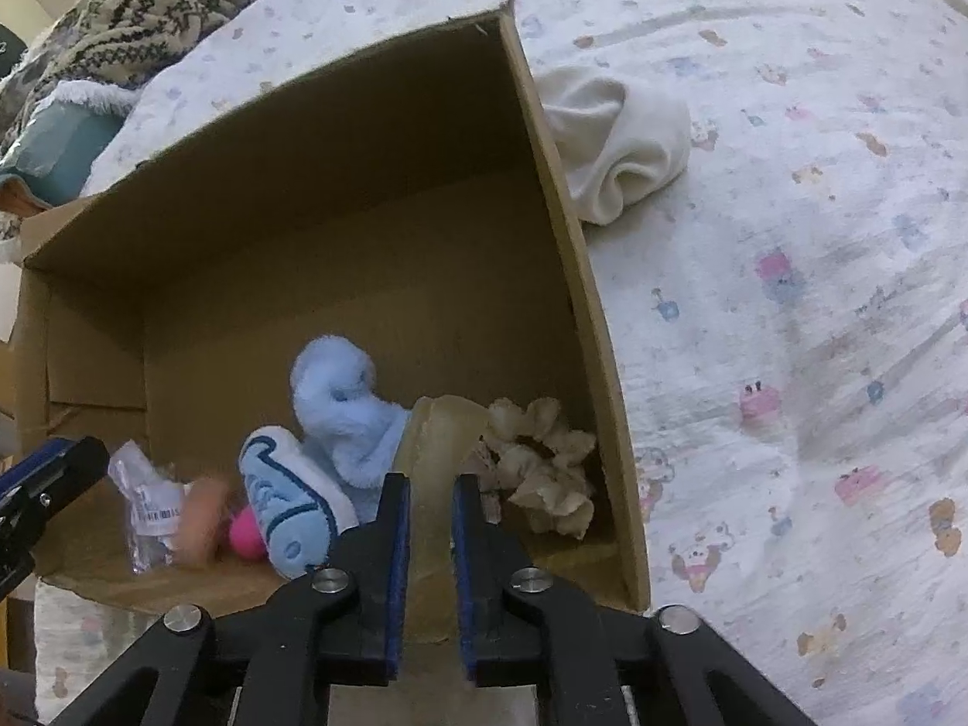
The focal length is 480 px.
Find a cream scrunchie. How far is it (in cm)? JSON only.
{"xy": [538, 464], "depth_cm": 18.2}
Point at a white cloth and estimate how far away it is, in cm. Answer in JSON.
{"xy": [617, 152], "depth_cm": 20.4}
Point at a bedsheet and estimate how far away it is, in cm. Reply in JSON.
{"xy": [826, 221], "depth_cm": 18.5}
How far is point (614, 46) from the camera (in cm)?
31.1
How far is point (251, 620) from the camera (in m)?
0.072
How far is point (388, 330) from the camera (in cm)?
23.2
